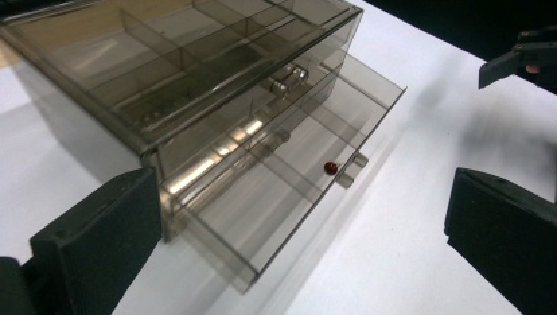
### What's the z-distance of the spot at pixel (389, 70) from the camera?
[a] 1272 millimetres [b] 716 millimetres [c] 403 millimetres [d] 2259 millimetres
c

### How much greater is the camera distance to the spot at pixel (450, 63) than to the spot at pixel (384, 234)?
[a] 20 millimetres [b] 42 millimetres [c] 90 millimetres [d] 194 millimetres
d

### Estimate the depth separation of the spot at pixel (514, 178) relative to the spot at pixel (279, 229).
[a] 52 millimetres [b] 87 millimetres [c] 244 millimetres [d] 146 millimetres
b

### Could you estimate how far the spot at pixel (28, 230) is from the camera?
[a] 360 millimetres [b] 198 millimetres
b

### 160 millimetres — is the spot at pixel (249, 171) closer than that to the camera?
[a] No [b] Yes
a

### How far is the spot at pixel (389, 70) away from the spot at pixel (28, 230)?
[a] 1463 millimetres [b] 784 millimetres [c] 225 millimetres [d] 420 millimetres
d

